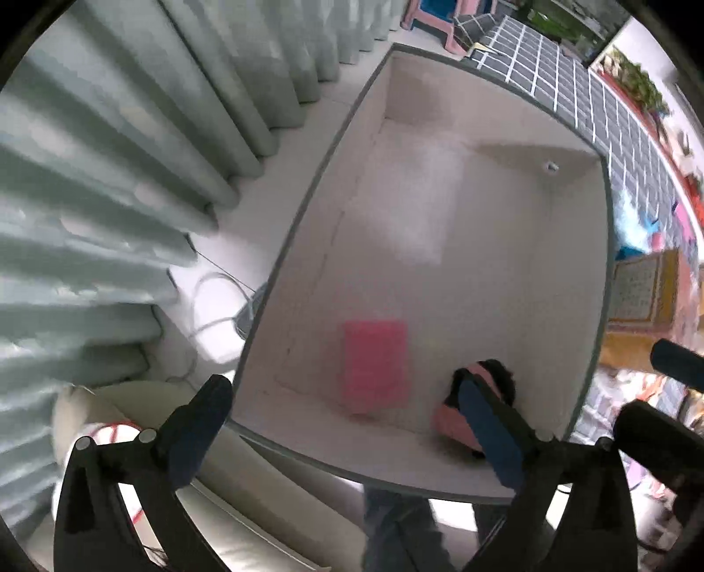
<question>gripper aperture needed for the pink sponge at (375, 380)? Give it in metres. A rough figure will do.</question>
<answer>0.05 m</answer>
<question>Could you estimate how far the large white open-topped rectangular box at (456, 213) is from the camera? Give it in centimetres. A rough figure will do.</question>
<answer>22 cm</answer>
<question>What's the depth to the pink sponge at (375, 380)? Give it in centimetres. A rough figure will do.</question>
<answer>19 cm</answer>
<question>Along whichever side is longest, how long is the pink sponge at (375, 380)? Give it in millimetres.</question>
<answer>67 mm</answer>
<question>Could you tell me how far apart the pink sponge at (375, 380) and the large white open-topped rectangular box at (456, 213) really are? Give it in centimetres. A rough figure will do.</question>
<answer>16 cm</answer>
